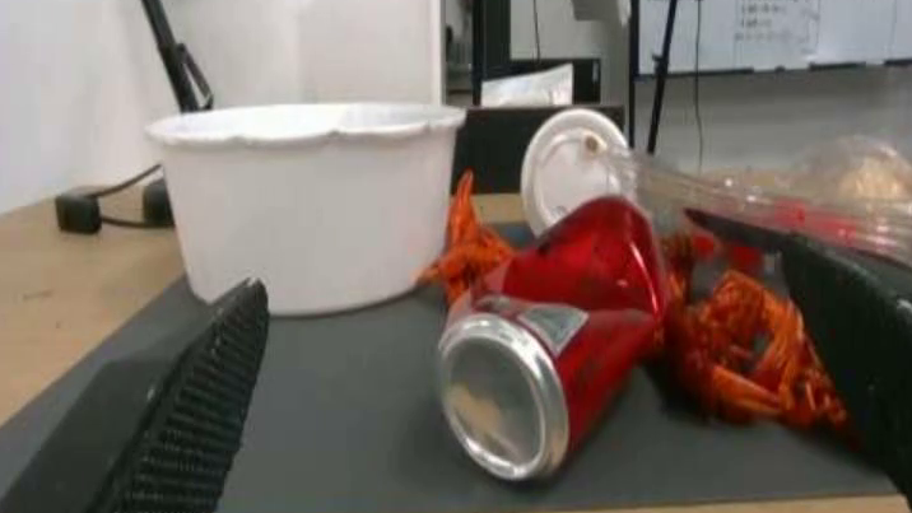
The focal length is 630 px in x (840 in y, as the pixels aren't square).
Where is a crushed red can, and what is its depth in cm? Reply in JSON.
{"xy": [543, 341], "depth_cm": 22.3}
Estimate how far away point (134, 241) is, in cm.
58.8
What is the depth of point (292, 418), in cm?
29.4
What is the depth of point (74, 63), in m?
0.82
